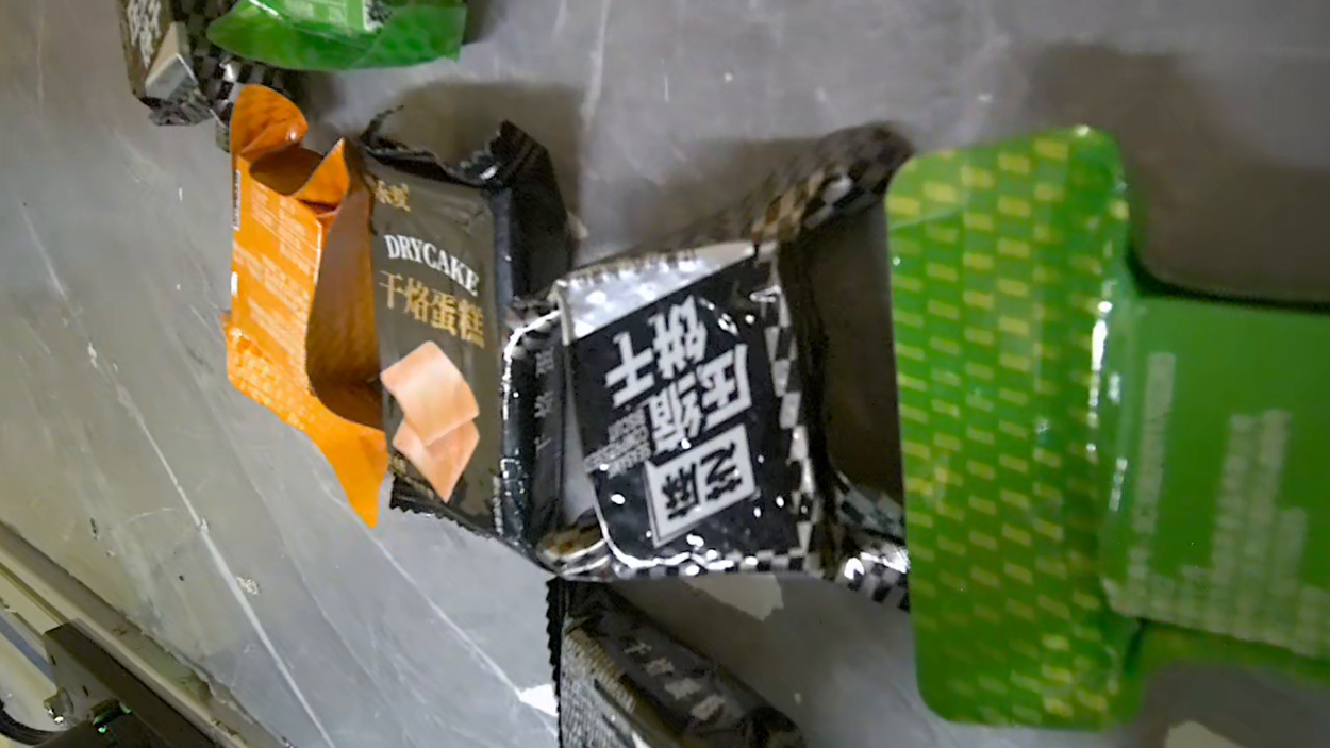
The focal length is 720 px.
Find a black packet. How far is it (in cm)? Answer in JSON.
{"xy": [471, 244], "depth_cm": 11.6}
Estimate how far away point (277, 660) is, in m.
0.243
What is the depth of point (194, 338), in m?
0.220
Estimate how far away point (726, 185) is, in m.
0.112
